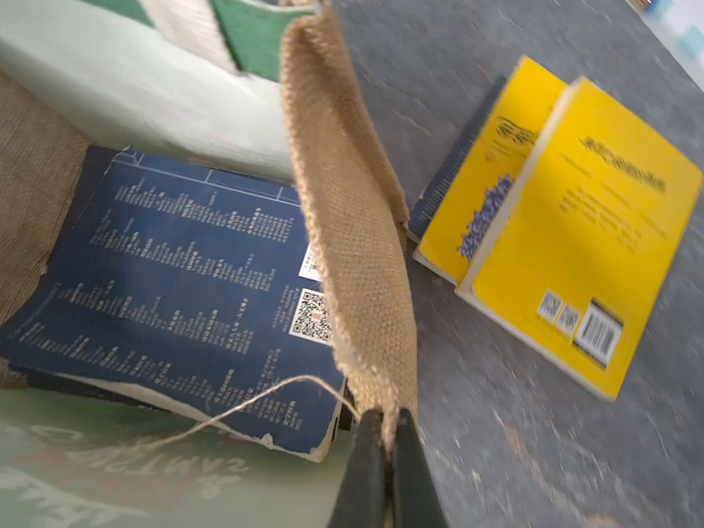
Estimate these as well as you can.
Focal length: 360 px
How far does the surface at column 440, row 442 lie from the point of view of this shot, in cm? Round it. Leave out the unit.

29

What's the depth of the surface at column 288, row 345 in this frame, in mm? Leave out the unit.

225

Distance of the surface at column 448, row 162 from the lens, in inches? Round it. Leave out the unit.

13

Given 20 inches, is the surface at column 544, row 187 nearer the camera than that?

yes

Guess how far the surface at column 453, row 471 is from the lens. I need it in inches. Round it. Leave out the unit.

11

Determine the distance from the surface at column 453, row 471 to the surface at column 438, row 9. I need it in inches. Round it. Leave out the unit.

17

